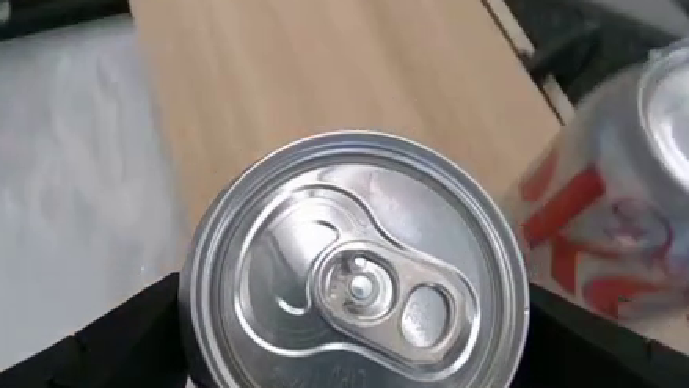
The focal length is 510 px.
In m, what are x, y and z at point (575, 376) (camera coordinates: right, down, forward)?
(0.035, 0.028, 0.079)

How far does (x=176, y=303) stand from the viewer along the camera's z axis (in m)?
0.087

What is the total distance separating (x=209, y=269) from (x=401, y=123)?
199mm

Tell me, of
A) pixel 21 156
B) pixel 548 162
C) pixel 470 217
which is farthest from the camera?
pixel 21 156

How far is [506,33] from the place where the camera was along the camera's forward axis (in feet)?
1.087

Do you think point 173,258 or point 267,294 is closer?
point 267,294

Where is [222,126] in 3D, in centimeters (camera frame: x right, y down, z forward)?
(-6.4, -3.5, 26.1)

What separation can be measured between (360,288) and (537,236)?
0.098 m

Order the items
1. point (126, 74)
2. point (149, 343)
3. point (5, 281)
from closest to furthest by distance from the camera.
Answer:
1. point (149, 343)
2. point (5, 281)
3. point (126, 74)

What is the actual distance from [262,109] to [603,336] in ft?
0.712

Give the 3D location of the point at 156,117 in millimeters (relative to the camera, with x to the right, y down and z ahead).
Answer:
(-120, -49, 316)

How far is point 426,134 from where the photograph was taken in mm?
269

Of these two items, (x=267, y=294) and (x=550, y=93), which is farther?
(x=550, y=93)

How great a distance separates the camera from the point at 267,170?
9.4 centimetres

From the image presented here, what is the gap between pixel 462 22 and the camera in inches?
12.14

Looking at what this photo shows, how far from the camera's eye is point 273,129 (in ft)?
0.862

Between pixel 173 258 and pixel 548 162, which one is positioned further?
pixel 173 258

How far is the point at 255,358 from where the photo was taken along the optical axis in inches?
3.24

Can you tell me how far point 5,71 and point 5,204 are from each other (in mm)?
102

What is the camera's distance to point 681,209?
12.6 centimetres

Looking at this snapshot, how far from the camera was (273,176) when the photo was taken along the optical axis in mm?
93

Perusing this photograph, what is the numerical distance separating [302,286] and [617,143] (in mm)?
99

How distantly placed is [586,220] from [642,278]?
2.0 centimetres
